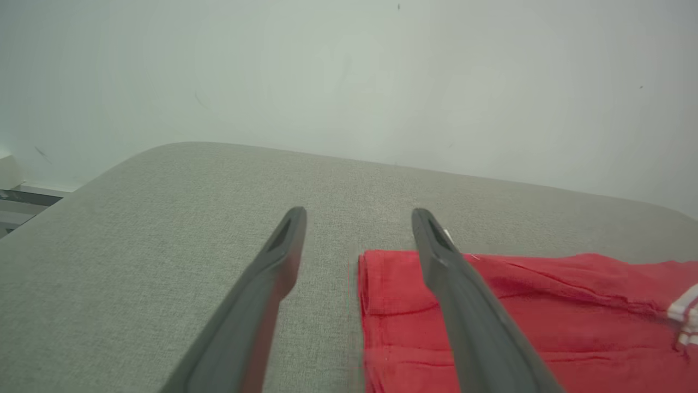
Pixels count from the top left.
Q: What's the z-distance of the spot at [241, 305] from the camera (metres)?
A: 0.066 metres
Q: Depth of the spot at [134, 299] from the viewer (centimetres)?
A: 19.1 centimetres
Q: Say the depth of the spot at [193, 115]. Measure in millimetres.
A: 586 millimetres
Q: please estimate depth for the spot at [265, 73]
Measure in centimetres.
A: 54.3 centimetres
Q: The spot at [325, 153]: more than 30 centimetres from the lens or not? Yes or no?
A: yes
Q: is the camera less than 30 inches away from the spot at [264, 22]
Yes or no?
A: yes
